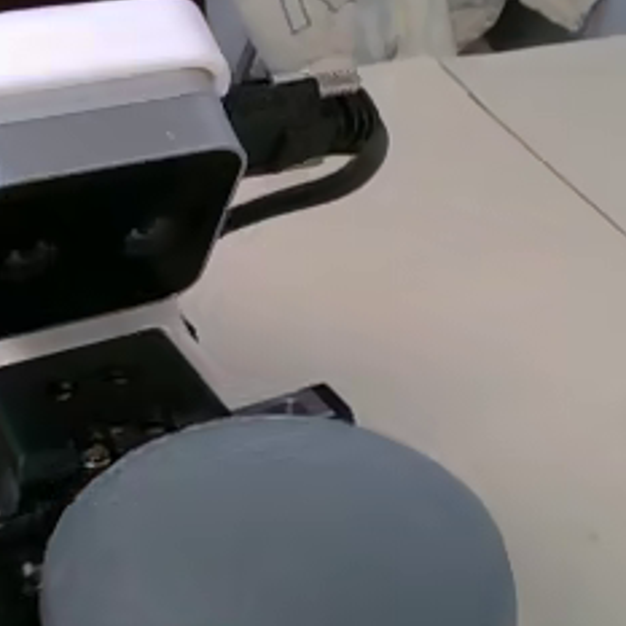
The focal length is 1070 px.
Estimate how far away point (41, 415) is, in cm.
16.1
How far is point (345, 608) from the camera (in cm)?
9.6
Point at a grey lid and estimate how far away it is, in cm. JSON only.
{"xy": [296, 568], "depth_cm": 10.0}
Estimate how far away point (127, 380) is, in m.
0.169
